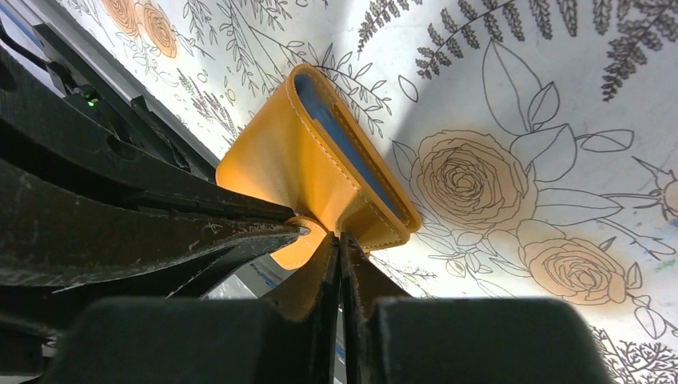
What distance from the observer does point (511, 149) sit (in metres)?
0.10

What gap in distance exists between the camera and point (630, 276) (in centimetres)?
9.4

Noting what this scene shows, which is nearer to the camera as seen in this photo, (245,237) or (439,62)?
(439,62)

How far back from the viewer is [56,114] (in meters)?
0.08

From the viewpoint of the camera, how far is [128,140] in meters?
0.29

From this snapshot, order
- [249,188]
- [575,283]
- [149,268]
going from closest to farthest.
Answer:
[149,268]
[575,283]
[249,188]

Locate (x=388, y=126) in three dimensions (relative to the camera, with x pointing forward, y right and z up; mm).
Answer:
(119, 16, 24)

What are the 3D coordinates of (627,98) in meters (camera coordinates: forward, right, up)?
(0.073, 0.061, 0.021)

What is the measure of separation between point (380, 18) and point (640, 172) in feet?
0.25

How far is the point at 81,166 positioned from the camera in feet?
0.26

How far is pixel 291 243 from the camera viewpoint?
159 millimetres

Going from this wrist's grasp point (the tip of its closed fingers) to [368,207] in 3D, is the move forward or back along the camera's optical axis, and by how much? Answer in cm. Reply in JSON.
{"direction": "back", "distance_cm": 2.3}

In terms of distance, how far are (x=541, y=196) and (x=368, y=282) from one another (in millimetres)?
55

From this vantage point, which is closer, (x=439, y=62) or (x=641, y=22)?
(x=641, y=22)

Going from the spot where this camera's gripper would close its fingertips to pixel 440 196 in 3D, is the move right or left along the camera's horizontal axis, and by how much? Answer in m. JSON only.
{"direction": "right", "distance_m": 0.036}

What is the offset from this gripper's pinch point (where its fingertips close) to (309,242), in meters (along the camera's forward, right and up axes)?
(0.013, -0.015, -0.003)

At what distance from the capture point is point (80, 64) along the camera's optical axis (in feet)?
0.94

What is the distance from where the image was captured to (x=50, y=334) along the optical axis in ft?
0.25

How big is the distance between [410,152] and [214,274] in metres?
0.09

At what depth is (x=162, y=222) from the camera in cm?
9.6

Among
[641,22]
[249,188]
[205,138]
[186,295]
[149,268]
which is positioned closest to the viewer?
[641,22]

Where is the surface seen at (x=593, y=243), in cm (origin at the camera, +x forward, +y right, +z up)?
(9.6, 7.0, -1.3)

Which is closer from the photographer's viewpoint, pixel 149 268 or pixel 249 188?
pixel 149 268

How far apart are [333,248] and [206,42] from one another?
11.4 centimetres

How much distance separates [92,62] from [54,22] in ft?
0.16

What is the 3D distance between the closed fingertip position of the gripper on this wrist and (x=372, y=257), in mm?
29

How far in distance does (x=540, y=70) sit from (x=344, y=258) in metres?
0.08
